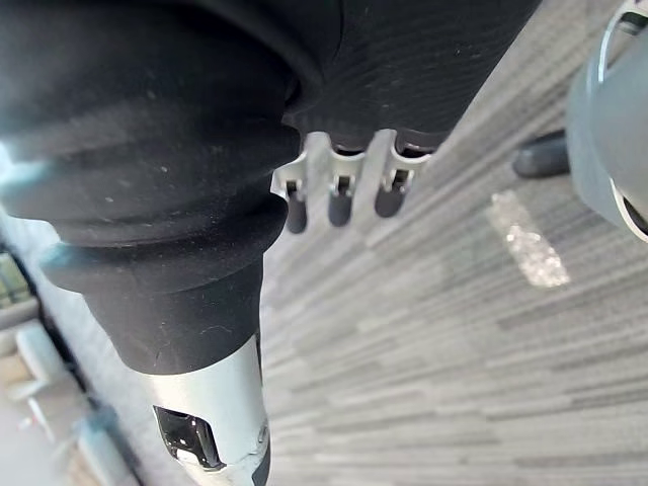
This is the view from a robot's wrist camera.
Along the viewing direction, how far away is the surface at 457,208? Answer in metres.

0.559 meters

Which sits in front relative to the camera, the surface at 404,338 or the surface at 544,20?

the surface at 544,20

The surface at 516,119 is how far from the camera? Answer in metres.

0.465 meters

